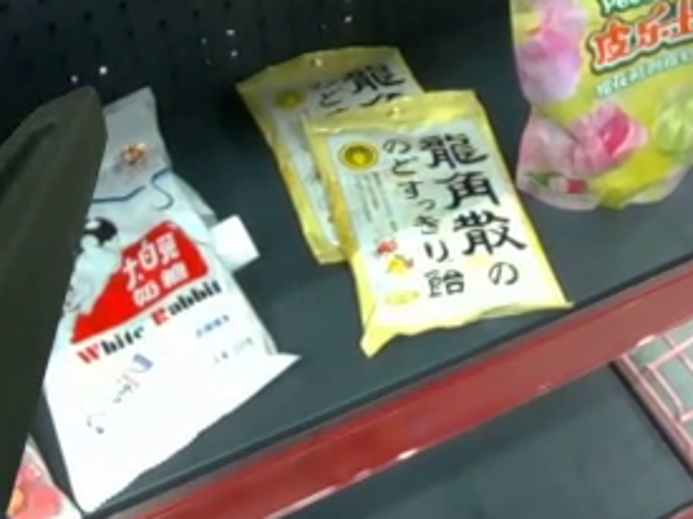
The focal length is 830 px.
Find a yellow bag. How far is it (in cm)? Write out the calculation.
Position in the image: (437, 235)
Endpoints: (341, 238), (514, 193)
Apparent span = √((514 − 341)² + (238 − 193)²) = 179 px
Physical span ≈ 12.2 cm
Distance = focal length × physical span ÷ apparent span = 830 × 12.2 ÷ 179 = 56.6 cm
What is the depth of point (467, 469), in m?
0.851
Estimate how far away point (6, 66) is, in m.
0.564
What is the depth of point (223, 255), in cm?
52.2
